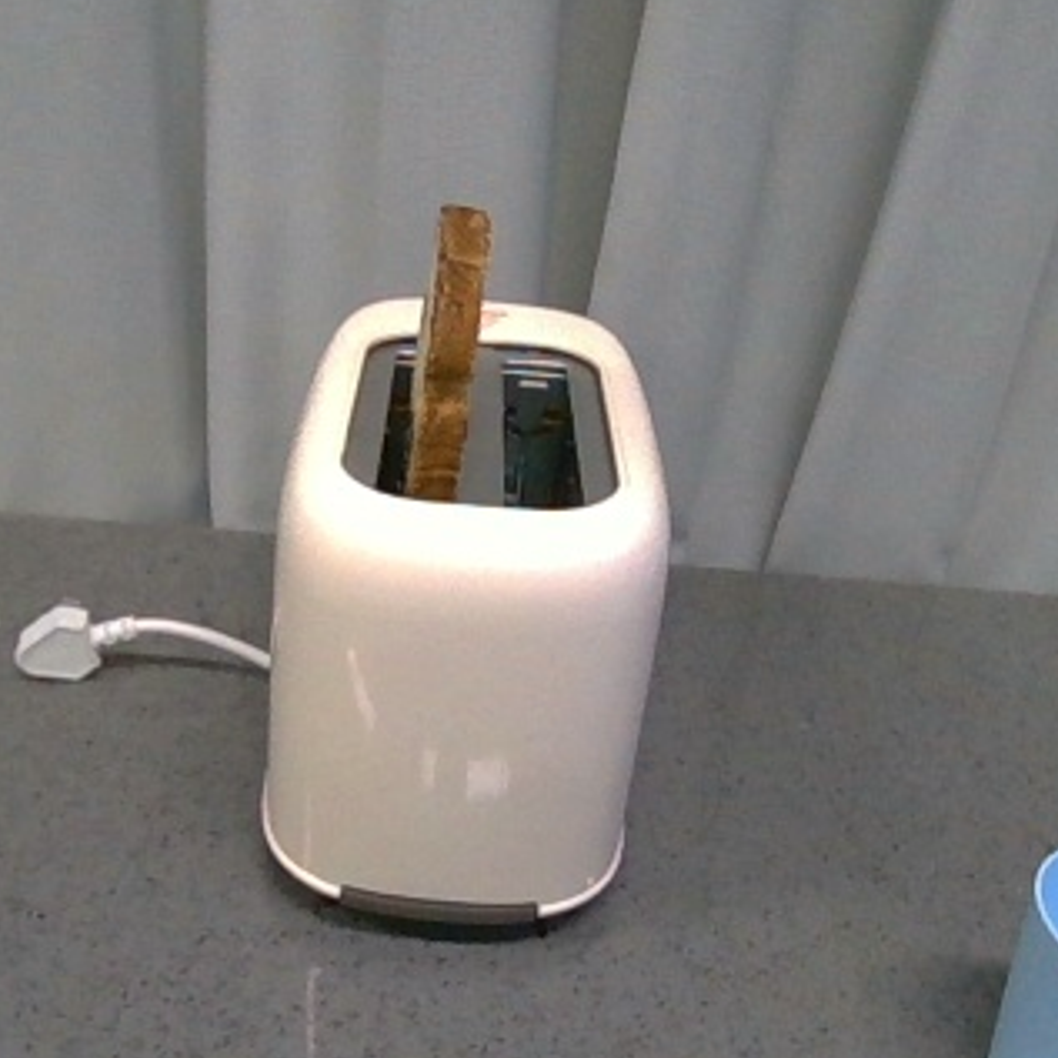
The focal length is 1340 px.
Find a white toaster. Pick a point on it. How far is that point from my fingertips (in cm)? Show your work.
Where the fingertips would meet: at (520, 916), depth ~ 10.2 cm
White toaster: at (458, 645), depth ~ 41.3 cm
Forward = object depth - fingertip depth = 41.3 - 10.2 = 31.1 cm
Right of the fingertips ~ 1.2 cm
Down from the fingertips ~ -2.7 cm
Distance = sqrt(forward**2 + right**2 + down**2) = sqrt(31.1**2 + 1.2**2 + (-2.7)**2) = 31.2 cm
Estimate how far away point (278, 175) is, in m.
0.632
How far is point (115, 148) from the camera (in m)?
0.634
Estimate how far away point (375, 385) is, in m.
0.492
